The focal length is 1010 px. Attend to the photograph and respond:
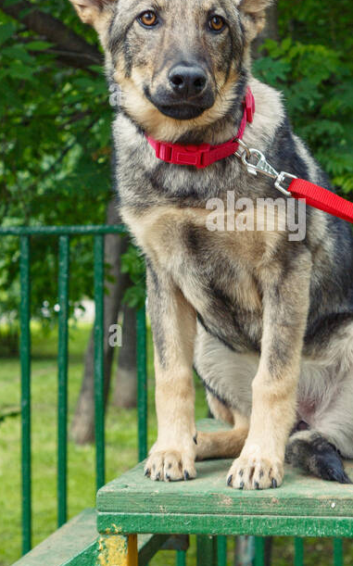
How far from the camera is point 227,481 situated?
2.69 meters

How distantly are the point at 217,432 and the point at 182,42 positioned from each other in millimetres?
1293

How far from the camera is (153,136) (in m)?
2.93

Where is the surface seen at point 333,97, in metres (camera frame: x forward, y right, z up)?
(4.84, 0.76, 0.90)

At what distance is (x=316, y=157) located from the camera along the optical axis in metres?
4.66

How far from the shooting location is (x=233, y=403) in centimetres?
333

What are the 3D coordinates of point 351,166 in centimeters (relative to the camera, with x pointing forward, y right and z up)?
(445, 78, 52)

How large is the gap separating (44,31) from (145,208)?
3259mm

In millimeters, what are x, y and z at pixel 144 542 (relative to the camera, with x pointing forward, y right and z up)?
(3365, -101, -852)

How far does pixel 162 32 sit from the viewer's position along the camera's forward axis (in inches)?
108

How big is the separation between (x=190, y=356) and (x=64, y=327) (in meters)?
1.47

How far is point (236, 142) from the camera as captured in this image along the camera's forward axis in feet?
9.45

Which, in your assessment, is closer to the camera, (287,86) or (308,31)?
(287,86)

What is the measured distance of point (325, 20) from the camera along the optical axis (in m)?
6.00

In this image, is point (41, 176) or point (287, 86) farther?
point (41, 176)

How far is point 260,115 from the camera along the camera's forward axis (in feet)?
10.1

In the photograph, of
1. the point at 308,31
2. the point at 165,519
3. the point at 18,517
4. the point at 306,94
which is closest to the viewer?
the point at 165,519

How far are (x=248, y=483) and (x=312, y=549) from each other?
33.5ft

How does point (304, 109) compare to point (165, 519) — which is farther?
point (304, 109)

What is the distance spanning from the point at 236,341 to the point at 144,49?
937 mm

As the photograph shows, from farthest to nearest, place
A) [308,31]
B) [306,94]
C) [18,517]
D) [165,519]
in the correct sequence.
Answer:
1. [18,517]
2. [308,31]
3. [306,94]
4. [165,519]

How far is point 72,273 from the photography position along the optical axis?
657cm

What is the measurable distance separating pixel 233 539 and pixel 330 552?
6.67 m
